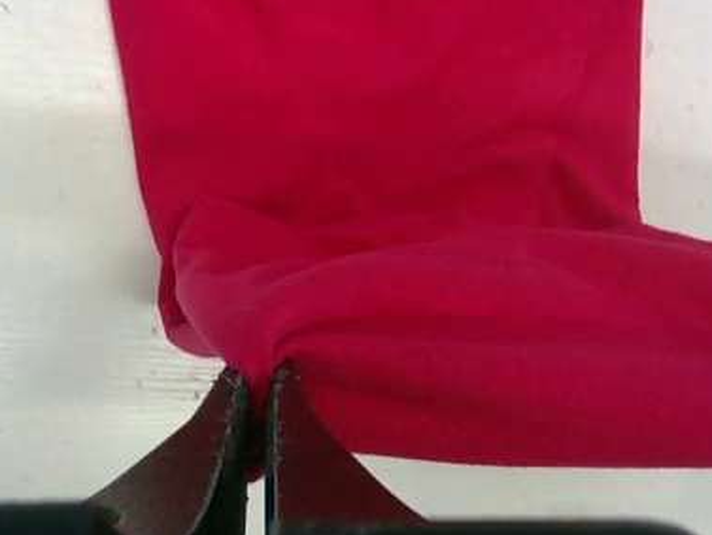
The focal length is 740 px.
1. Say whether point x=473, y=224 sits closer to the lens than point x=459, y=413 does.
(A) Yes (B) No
B
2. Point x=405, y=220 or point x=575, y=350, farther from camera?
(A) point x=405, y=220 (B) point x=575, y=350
A
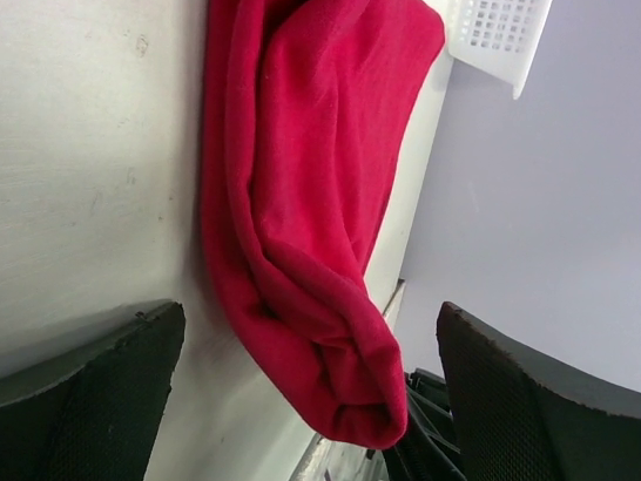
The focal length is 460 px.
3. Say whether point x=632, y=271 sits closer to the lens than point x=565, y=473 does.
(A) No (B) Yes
A
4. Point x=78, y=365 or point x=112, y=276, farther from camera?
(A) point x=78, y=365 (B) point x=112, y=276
B
